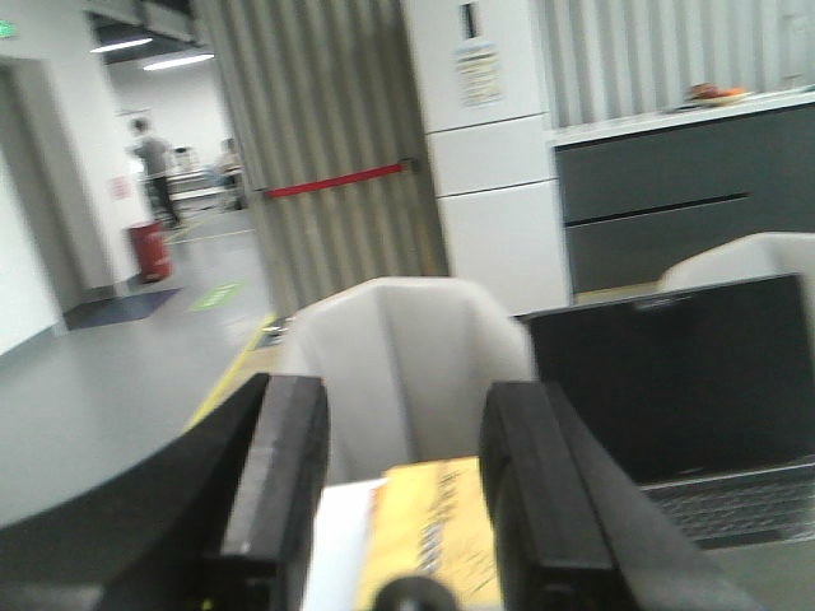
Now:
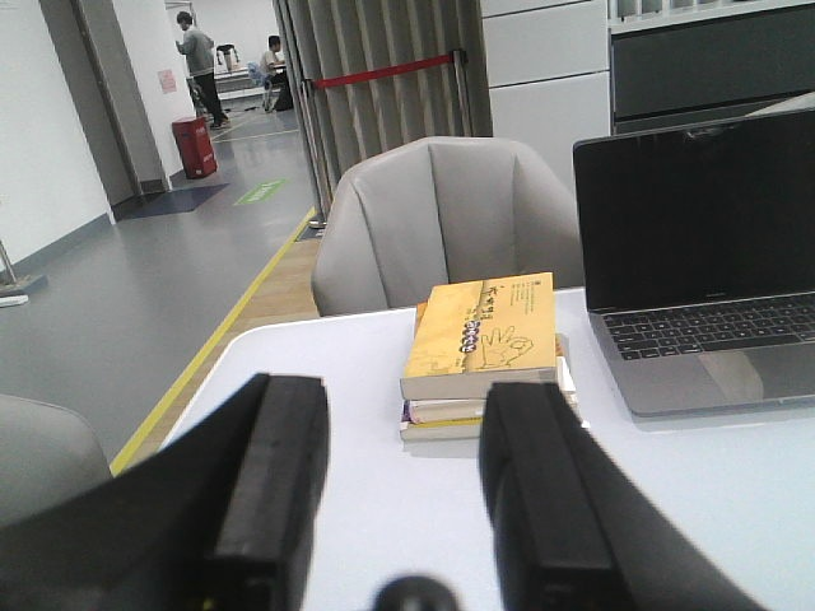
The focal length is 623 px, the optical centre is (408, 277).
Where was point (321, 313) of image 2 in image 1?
hidden
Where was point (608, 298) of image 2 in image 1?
hidden
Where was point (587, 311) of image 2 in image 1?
hidden
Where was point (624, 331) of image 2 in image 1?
hidden
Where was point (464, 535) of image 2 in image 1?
out of view
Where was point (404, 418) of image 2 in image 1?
out of view
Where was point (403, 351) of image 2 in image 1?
[354, 548]
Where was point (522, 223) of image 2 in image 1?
[480, 368]
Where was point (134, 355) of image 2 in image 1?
[69, 490]
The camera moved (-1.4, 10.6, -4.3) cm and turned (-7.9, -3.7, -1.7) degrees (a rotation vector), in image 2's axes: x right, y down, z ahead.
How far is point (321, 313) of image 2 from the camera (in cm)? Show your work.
Match in image 1: hidden, so can't triangulate
Depth ~ 102.9 cm
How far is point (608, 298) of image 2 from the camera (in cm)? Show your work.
Match in image 1: hidden, so can't triangulate
Depth ~ 75.3 cm
